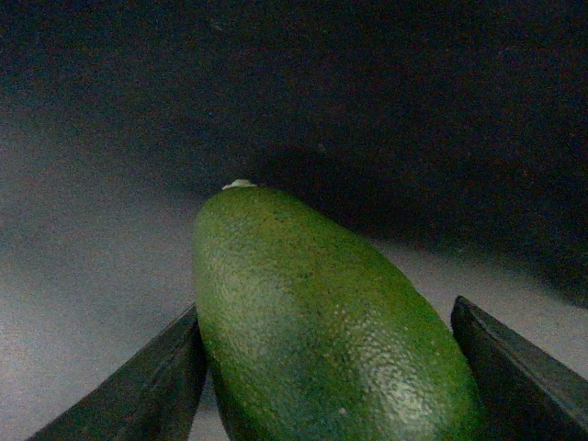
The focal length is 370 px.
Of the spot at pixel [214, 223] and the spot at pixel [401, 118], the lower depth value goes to the spot at pixel [214, 223].
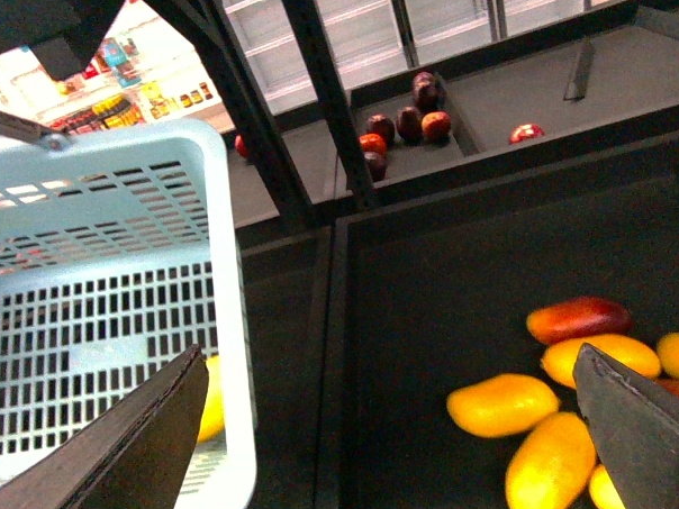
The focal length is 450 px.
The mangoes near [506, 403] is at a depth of 19.3 inches.
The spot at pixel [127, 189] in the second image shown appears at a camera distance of 15.6 inches.
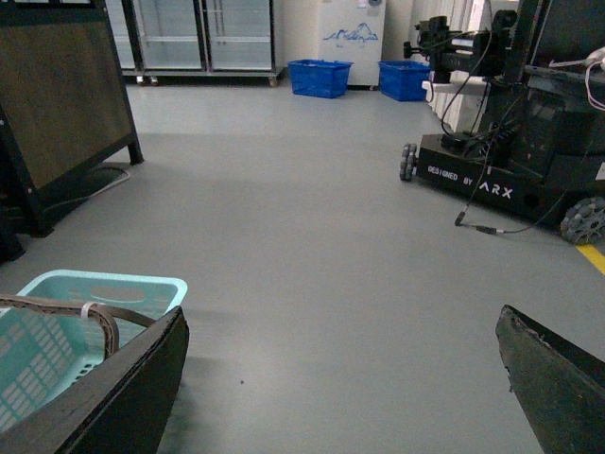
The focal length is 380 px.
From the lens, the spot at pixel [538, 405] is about 3.3 inches away.
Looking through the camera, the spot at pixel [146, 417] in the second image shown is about 2.9 inches away.
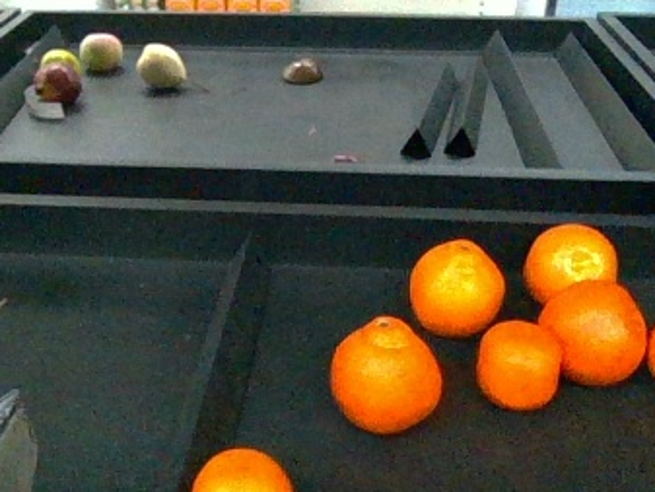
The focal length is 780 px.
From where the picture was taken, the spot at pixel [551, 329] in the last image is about 28.9 inches away.
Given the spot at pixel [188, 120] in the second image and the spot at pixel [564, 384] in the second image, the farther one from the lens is the spot at pixel [564, 384] in the second image.
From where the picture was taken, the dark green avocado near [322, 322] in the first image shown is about 2.6 inches away.
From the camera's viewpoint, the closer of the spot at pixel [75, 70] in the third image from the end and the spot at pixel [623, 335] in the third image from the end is the spot at pixel [75, 70] in the third image from the end.
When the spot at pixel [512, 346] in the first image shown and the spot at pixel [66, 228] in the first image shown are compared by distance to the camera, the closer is the spot at pixel [512, 346] in the first image shown.
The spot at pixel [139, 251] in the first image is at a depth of 4.5 inches.
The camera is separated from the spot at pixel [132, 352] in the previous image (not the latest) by 3.1 inches.
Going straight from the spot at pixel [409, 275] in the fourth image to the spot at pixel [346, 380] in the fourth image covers 9.8 inches.
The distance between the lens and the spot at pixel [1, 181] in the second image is 14.4 inches.
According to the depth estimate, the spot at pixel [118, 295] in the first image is 4.5 inches from the camera.
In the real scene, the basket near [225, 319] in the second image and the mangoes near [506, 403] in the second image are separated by 13.5 inches, point to point.
